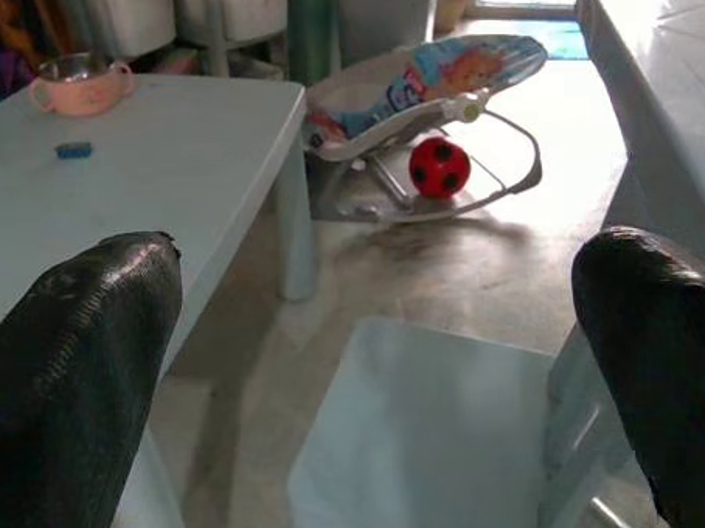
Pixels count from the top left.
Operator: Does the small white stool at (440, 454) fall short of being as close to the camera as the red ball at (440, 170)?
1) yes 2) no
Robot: 2
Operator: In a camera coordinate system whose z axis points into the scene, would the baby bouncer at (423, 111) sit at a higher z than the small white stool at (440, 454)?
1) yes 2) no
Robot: 1
